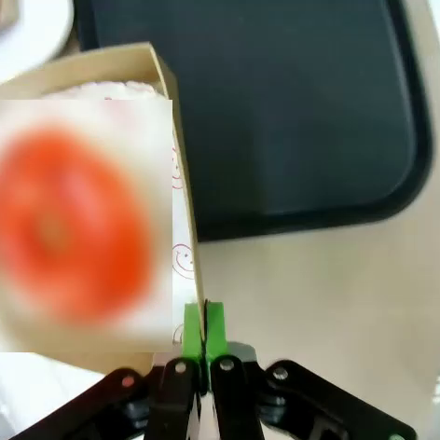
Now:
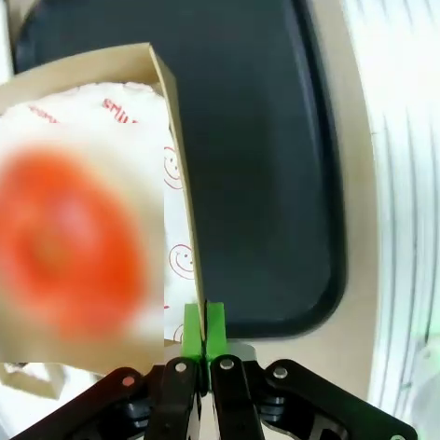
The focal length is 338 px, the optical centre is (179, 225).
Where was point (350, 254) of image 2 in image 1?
[429, 124]
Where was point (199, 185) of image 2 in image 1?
[276, 52]
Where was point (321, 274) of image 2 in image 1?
[404, 148]
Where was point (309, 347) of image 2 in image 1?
[395, 239]
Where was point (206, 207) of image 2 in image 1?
[284, 74]
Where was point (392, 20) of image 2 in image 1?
out of view
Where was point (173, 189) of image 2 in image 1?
moved
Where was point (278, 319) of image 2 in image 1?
[363, 203]
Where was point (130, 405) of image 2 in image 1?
on the gripper
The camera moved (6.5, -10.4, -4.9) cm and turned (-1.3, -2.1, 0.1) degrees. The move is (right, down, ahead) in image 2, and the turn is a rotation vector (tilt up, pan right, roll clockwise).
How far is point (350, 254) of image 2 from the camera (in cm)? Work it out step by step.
Same point in image 1: (429, 124)
Lens distortion: too large to triangulate
Depth by eye ≈ 23.9 cm
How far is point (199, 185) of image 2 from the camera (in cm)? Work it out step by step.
Same point in image 1: (276, 52)
Lens distortion: too large to triangulate
Depth by eye ≈ 26.9 cm
